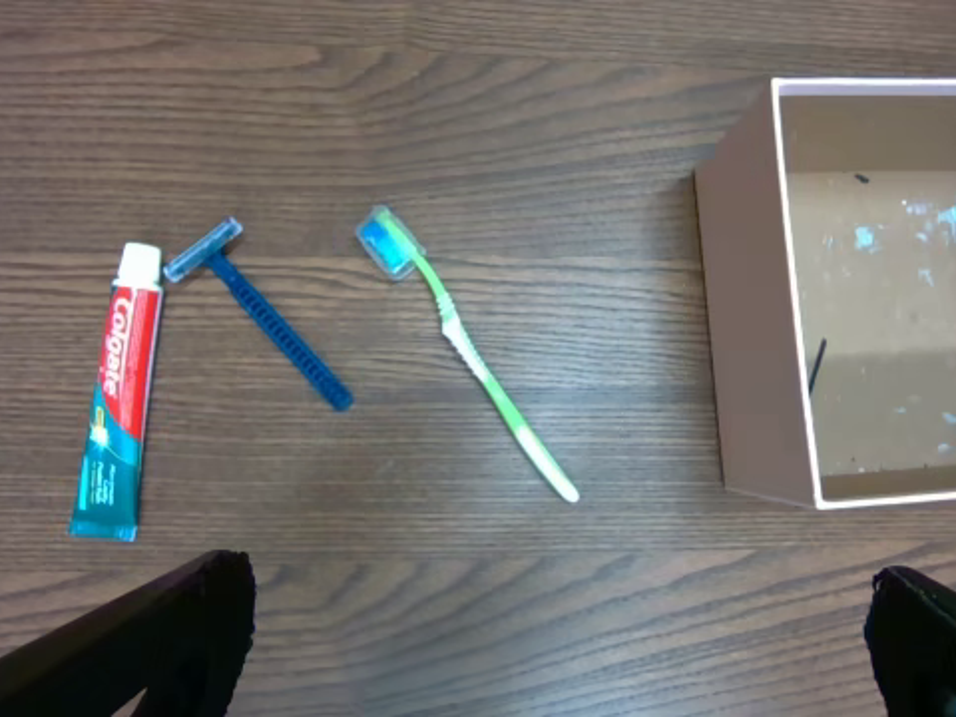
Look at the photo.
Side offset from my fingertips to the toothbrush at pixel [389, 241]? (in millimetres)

89 millimetres to the left

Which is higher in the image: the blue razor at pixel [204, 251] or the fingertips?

the blue razor at pixel [204, 251]

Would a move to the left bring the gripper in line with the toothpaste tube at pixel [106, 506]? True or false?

true

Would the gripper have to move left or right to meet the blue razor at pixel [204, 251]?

left

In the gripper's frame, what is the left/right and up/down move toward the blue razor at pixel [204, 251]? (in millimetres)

178 millimetres to the left / 22 millimetres down

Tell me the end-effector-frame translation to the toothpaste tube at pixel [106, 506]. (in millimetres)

218 millimetres to the left / 128 millimetres down / 175 millimetres forward

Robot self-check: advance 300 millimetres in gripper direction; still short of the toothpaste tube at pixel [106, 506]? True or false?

false

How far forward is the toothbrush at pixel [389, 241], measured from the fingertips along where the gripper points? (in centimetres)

26.3 centimetres

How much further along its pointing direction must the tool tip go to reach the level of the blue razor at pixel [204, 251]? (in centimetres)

24.4 centimetres

